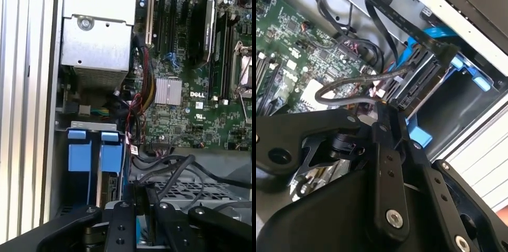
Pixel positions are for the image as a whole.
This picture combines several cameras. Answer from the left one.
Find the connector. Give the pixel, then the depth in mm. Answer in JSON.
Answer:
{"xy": [141, 198], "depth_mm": 137}

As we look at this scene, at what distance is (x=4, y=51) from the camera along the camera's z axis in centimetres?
32.7

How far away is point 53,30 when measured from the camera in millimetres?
180

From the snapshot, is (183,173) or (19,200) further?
(183,173)

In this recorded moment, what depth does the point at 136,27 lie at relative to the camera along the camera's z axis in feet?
1.117

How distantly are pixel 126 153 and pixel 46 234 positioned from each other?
0.650ft

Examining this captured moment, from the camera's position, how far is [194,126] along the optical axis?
0.357m

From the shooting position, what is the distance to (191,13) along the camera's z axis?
13.96 inches

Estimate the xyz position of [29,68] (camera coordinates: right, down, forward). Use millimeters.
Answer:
(-158, -94, 335)

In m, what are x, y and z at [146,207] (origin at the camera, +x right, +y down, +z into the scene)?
(0.012, 0.049, 0.124)

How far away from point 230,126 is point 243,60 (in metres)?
0.120

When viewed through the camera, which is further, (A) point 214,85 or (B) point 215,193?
(A) point 214,85

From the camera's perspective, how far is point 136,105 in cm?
27.8

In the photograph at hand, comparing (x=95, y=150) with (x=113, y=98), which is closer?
(x=95, y=150)

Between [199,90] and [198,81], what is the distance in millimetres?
15

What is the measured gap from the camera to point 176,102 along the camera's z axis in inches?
13.73

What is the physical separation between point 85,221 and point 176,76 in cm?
30.6

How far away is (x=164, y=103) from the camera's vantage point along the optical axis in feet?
1.138

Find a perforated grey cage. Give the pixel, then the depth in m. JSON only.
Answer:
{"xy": [191, 190], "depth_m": 0.322}
